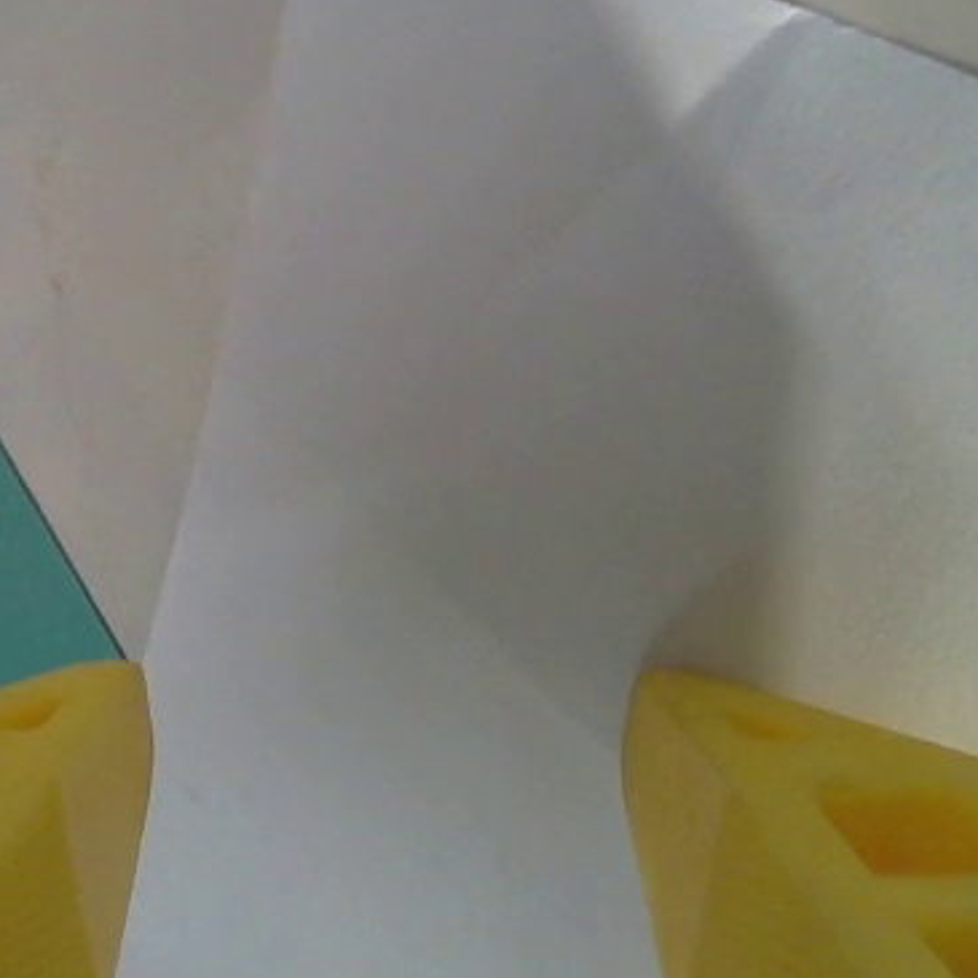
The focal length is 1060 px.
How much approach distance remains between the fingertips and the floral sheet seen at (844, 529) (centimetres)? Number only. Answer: no floral sheet visible
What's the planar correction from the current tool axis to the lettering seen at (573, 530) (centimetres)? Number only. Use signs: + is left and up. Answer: lettering not visible
